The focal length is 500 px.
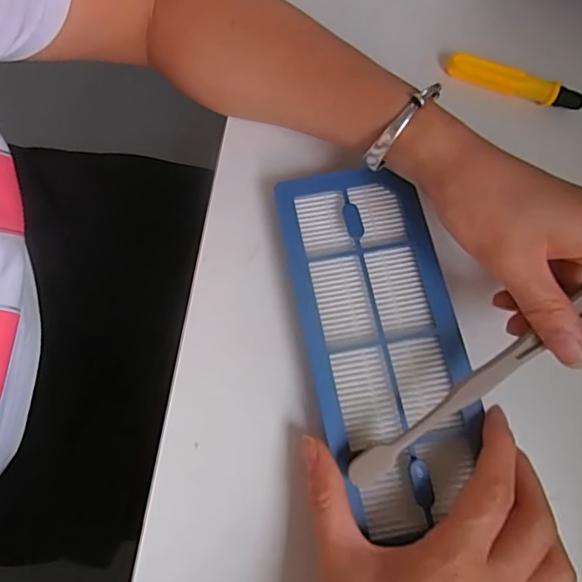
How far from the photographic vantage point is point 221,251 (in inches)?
12.64

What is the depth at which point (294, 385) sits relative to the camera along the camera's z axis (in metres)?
0.317

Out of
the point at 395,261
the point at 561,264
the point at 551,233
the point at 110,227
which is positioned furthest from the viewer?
the point at 110,227

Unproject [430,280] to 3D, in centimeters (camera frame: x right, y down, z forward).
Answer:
(8.2, -1.1, 31.9)

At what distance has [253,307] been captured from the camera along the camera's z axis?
31.9cm

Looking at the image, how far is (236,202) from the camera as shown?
32.5cm

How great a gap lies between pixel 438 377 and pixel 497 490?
58 mm

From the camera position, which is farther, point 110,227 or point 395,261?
point 110,227

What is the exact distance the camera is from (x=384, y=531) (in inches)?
11.54

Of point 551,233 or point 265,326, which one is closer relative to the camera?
point 551,233

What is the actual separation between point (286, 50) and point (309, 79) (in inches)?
0.93

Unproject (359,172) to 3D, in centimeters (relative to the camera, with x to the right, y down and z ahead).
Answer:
(4.2, -7.8, 31.6)

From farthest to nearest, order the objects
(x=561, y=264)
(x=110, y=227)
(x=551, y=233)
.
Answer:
(x=110, y=227) > (x=561, y=264) > (x=551, y=233)

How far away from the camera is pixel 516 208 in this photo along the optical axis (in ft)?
0.834

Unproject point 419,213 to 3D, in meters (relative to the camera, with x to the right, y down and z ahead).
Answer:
(0.079, -0.053, 0.324)

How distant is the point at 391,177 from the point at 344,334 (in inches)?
4.04

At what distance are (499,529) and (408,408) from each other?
63 millimetres

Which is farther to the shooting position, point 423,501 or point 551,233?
point 423,501

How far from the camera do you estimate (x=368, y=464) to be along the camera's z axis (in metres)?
0.286

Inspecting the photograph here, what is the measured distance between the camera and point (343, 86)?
0.273m

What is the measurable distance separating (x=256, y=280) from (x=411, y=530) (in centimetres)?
15.0

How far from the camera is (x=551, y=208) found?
255 mm

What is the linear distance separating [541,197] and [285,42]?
0.161 m
